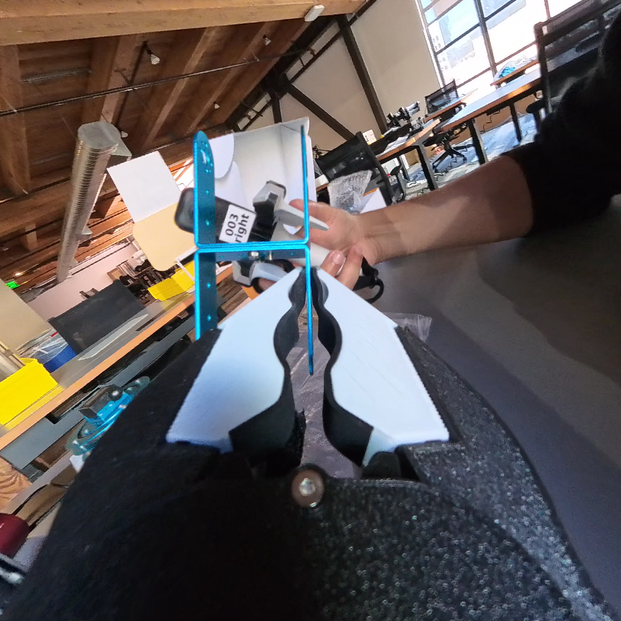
<question>How far back from the lens is the point at (559, 8) (inches)?</question>
<answer>approximately 154.3 inches</answer>
<question>Please tell me the depth of the point at (41, 538) as seen from the camera. Use inches.</question>
<answer>approximately 15.4 inches</answer>
<question>Is the point at (461, 212) less than 30 inches from the camera? (yes/no)</question>
<answer>yes</answer>
